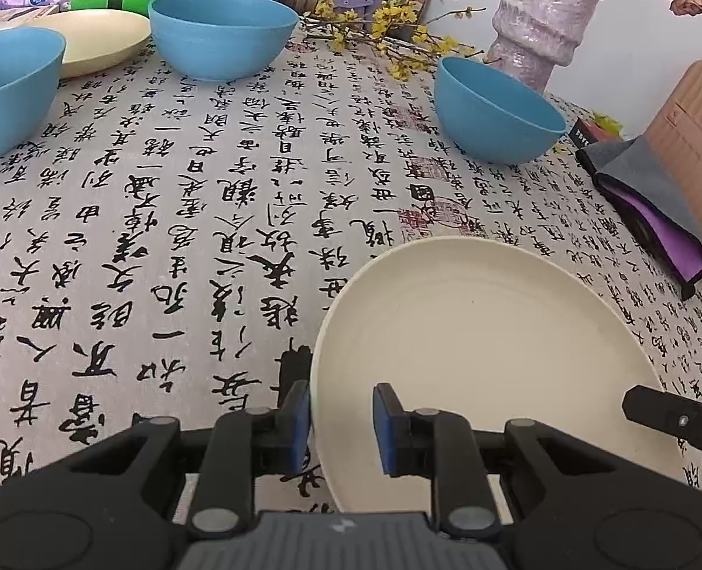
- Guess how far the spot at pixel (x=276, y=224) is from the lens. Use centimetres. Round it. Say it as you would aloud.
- Twenty-seven centimetres
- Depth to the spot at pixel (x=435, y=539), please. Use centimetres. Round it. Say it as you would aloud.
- Five centimetres
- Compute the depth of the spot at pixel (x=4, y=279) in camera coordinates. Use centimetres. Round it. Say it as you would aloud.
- Eighteen centimetres
